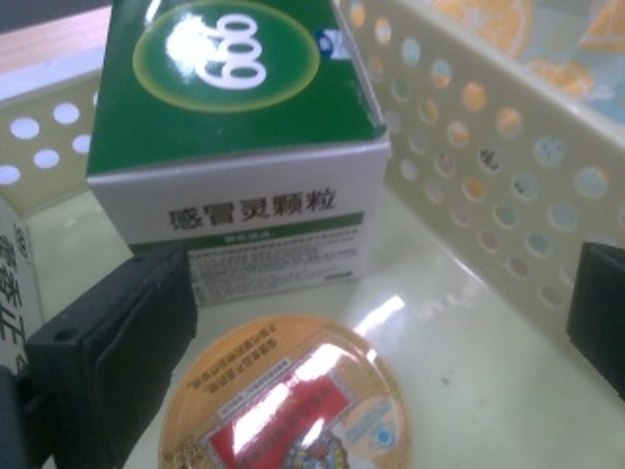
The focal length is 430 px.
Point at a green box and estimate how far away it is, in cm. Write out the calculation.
Location: (235, 126)
Edges: (90, 152), (389, 152)
Apparent size = 389 - 90 = 299 px
Actual size ≈ 7.6 cm
Depth = focal length · actual size / apparent size = 430 · 7.6 / 299 = 10.9 cm
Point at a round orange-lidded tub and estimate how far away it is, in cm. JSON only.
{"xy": [286, 401], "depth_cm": 12.2}
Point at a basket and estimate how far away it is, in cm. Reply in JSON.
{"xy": [510, 167], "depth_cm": 14.1}
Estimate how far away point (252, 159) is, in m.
0.107
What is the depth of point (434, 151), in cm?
16.5
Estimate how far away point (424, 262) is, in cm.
18.0
